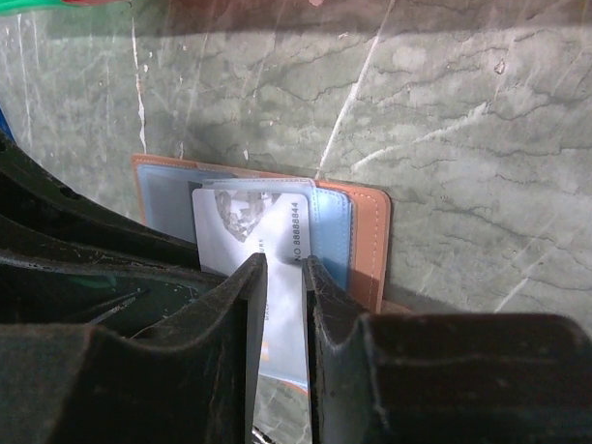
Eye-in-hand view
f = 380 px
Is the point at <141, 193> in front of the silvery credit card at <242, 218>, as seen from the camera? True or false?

false

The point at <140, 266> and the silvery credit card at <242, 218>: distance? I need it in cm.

Approximately 4.5 centimeters.

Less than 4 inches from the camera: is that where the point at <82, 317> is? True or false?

false

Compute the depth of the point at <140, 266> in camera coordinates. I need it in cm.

The point at <140, 266> sits about 15.5 centimeters away.

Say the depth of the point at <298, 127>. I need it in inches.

I'd estimate 5.6 inches.

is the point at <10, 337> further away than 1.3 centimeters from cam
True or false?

true

